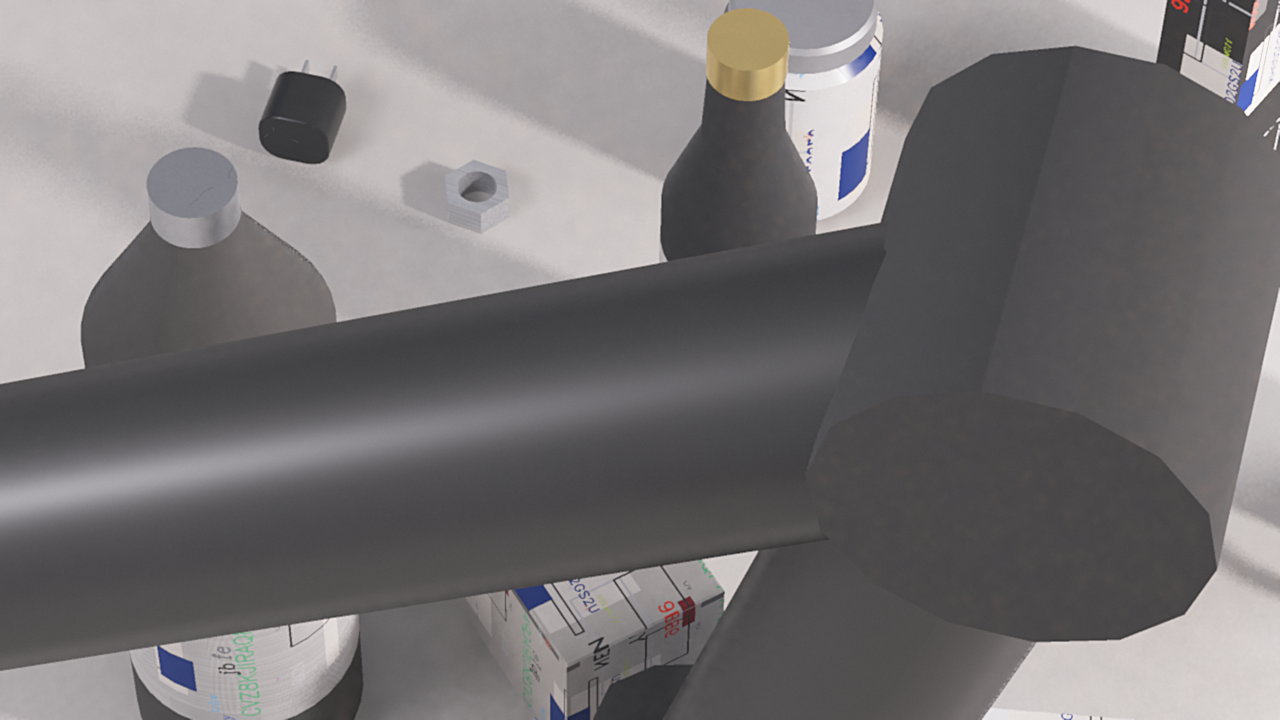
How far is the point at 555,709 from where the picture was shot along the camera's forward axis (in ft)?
5.19

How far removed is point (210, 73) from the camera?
5.924 ft

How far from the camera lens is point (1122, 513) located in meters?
1.07

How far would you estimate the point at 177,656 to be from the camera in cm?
153.2

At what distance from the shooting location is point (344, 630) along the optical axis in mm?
1558

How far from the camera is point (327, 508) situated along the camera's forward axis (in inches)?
44.92

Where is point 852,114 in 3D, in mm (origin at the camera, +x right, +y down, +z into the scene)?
(87, -100, 1708)

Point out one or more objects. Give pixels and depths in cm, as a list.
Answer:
- charger (303,116): 175.6 cm

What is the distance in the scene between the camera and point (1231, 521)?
65.90 inches

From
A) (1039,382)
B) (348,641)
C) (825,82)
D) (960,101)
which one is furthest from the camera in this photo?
(825,82)

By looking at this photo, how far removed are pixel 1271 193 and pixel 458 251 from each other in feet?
2.23

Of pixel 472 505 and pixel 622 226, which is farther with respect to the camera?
pixel 622 226

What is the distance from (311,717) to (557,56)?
368 millimetres

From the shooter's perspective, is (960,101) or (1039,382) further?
(960,101)

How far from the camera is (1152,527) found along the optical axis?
1068 mm

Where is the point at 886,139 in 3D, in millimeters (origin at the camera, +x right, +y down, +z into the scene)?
(106, -95, 1789)

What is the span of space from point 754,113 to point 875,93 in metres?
0.20

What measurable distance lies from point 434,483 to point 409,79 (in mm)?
694
